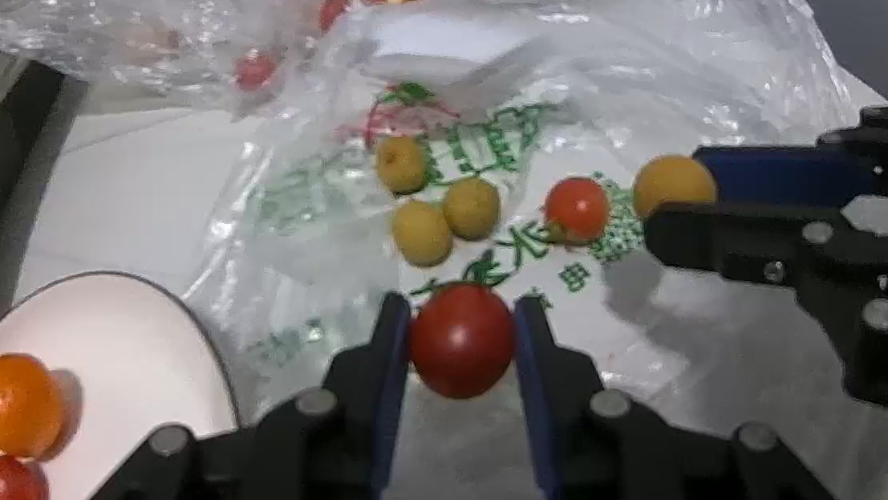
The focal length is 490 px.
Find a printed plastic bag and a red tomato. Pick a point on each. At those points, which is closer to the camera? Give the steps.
Printed plastic bag: pixel (494, 152), depth ≈ 25.4 cm
Red tomato: pixel (462, 343), depth ≈ 10.5 cm
Comparison: 10.5 < 25.4
Closer: red tomato
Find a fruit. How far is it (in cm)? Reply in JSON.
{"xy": [672, 184], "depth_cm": 12.6}
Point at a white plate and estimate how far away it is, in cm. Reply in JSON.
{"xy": [125, 337], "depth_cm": 16.5}
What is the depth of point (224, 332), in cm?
18.2
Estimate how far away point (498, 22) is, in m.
0.231
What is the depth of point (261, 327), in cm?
18.6
